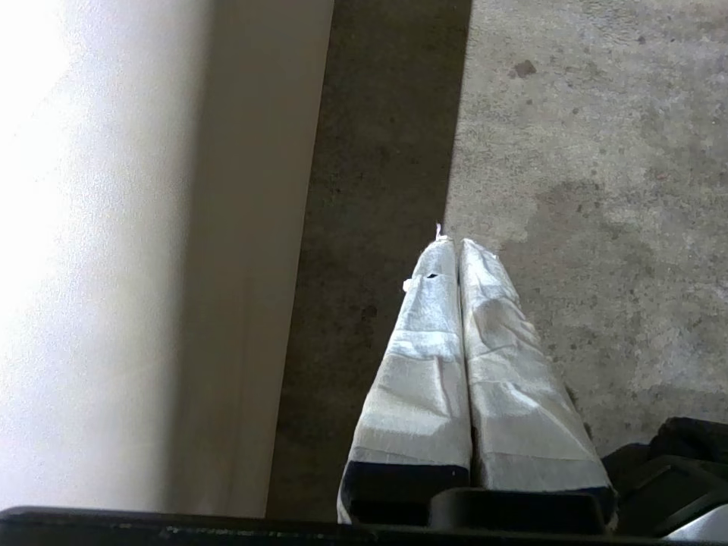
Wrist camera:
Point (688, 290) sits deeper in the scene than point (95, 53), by 398 mm.
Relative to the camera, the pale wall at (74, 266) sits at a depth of 146 mm.
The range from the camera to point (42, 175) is 142 mm.
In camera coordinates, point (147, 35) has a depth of 146 mm.
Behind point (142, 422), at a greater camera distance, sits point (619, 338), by 387 mm.
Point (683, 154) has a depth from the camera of 538 mm.
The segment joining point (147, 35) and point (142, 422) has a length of 116 mm.
